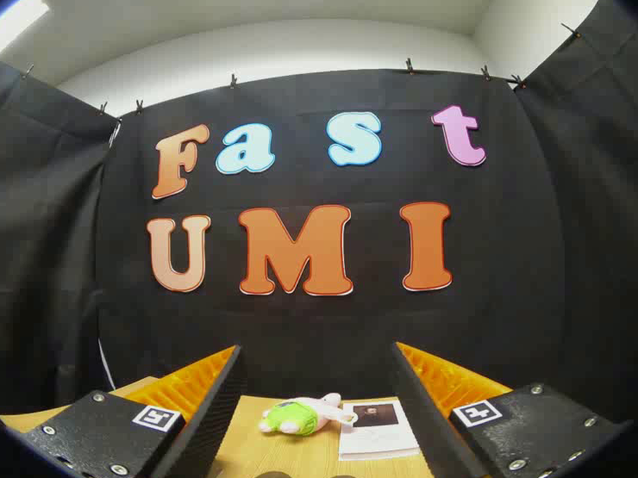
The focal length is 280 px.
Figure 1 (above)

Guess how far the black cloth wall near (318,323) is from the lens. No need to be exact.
About 34 in
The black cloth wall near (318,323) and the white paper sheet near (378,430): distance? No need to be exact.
About 17 in
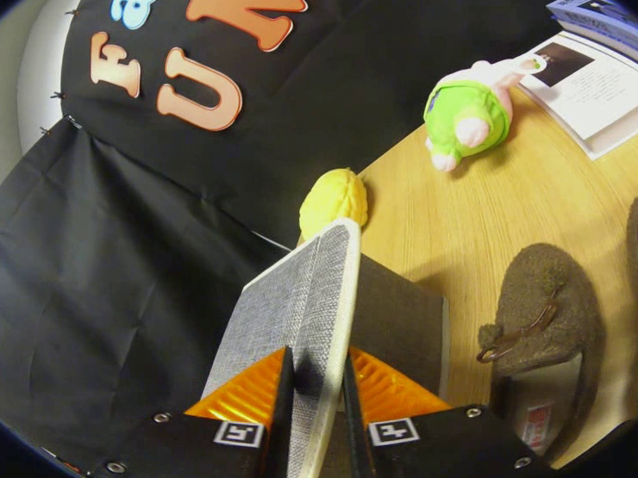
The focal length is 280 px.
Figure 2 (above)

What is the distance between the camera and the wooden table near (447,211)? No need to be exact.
About 14 in
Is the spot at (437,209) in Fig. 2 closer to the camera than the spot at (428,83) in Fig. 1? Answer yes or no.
Yes
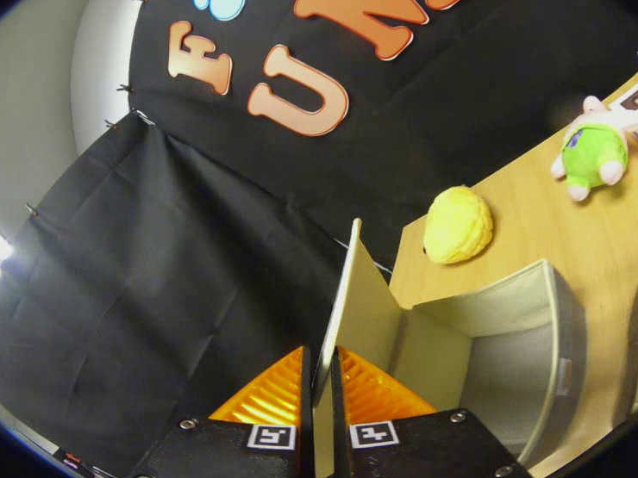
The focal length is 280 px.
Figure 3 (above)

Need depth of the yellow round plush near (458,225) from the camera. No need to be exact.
About 19 in
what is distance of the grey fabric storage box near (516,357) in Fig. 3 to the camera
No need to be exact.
About 11 in
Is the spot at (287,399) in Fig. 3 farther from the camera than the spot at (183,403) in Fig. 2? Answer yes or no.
No
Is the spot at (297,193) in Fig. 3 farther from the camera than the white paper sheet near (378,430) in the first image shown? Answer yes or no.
Yes
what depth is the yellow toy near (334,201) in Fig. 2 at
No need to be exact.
About 20 in
